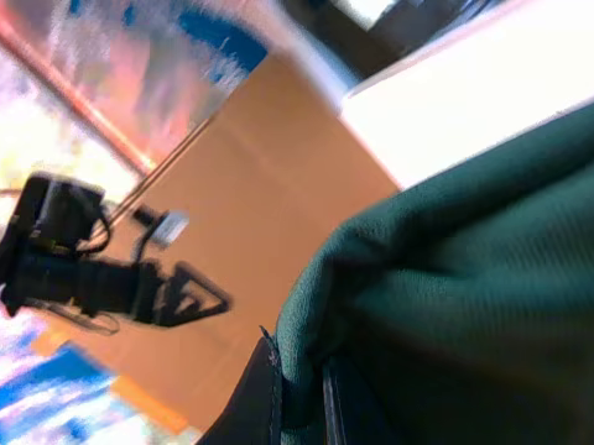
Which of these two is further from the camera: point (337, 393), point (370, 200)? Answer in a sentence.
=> Point (370, 200) lies farther out.
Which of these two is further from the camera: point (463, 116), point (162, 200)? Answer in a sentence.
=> Point (162, 200) lies farther out.
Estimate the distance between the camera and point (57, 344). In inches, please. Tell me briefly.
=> Close to 36.2in.
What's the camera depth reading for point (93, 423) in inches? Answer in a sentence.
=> Its depth is about 37.6in.
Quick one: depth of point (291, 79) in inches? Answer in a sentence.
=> It's about 36.7in away.
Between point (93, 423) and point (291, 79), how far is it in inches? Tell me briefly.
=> Estimated: 36.9in.
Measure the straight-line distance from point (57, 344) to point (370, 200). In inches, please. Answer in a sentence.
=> That's roughly 31.9in.
